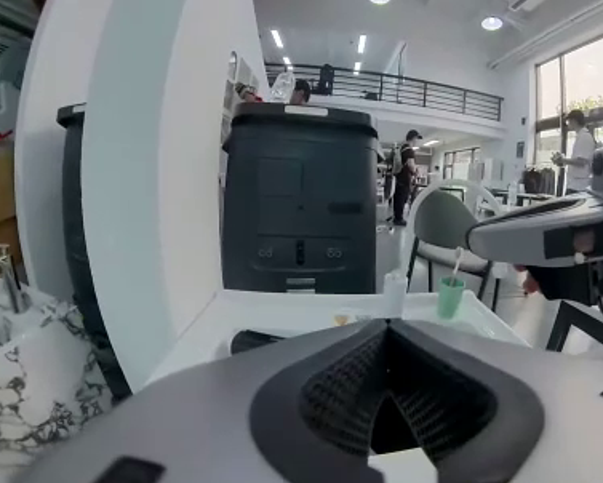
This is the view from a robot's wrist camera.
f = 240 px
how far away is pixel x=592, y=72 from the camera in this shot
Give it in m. Along the camera's viewing axis, pixel x=592, y=72 is 1.749 m out.
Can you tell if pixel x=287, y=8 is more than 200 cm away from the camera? yes
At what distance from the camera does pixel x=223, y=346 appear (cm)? In camera coordinates, pixel x=223, y=346 has a depth of 52.9 cm.
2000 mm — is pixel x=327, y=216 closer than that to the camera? yes
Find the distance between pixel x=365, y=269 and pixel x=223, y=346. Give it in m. The 3D distance between pixel x=365, y=269 and pixel x=223, y=346 comes to 0.539 m.
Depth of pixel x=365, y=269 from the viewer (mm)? The distance between the lens and pixel x=365, y=269 is 870 mm.
